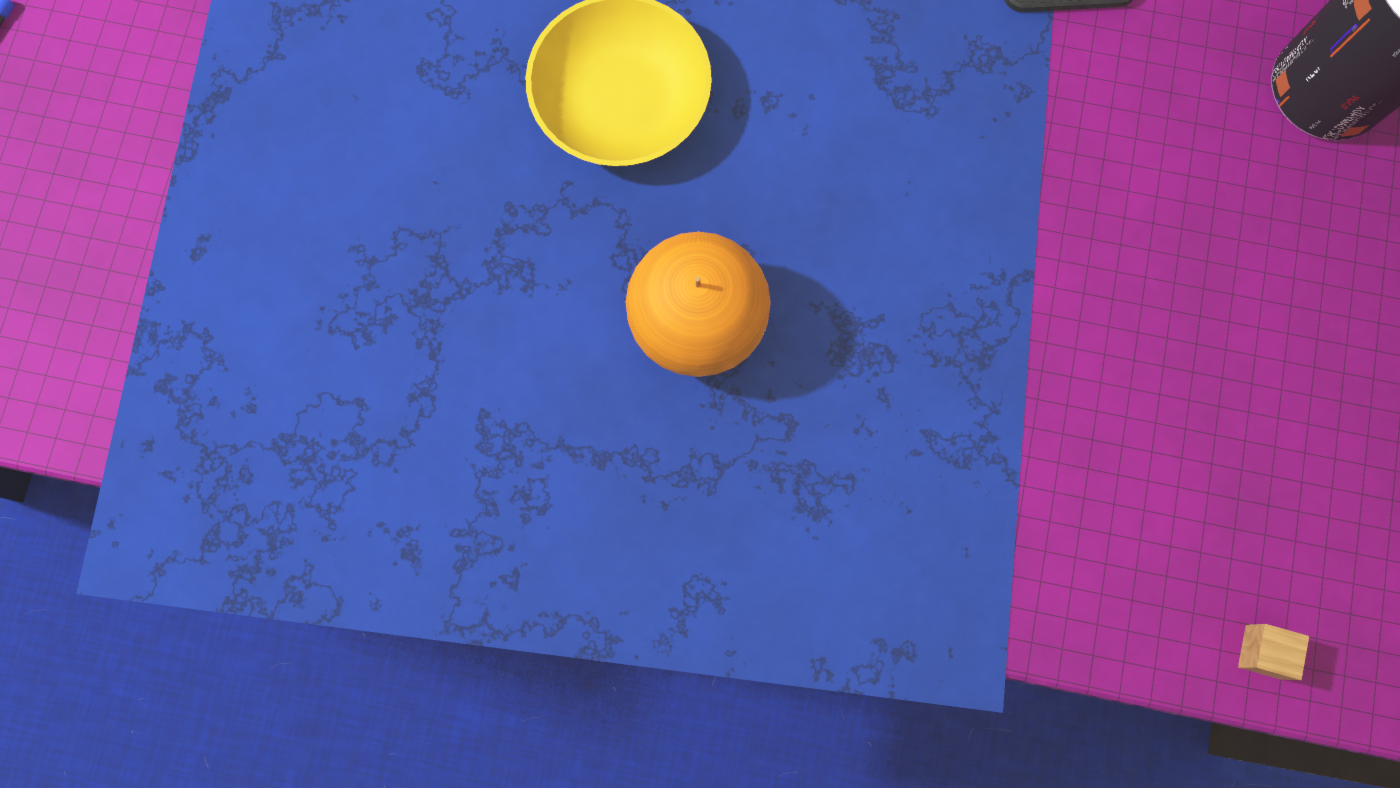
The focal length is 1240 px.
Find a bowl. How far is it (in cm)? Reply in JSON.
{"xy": [618, 80], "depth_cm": 70.0}
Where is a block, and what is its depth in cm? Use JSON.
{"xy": [1273, 651], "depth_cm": 61.6}
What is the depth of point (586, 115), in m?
0.69
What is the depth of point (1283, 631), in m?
0.62
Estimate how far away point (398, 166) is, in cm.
69.4
